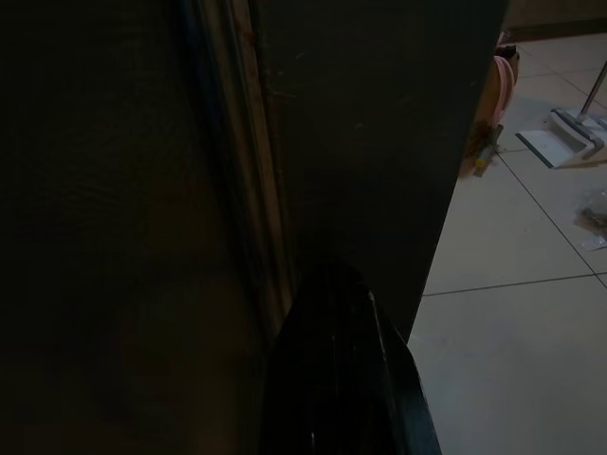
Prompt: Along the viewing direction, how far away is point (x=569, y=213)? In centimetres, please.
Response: I'd estimate 105.2 cm.

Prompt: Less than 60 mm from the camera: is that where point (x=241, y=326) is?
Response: No

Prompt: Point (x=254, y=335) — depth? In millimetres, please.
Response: Estimated at 123 mm.

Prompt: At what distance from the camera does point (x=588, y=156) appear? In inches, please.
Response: 45.7 in from the camera.

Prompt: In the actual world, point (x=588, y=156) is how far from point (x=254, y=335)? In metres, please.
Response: roughly 1.393 m

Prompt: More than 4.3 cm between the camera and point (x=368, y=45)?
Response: Yes

